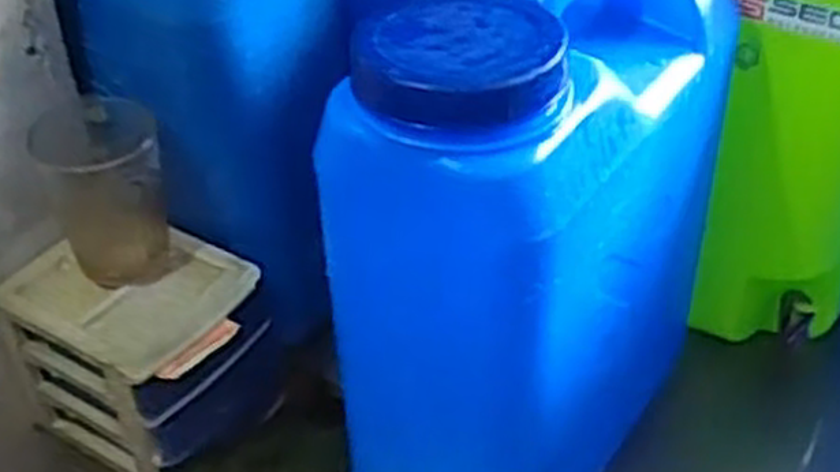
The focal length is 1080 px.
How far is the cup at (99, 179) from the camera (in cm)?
83.6
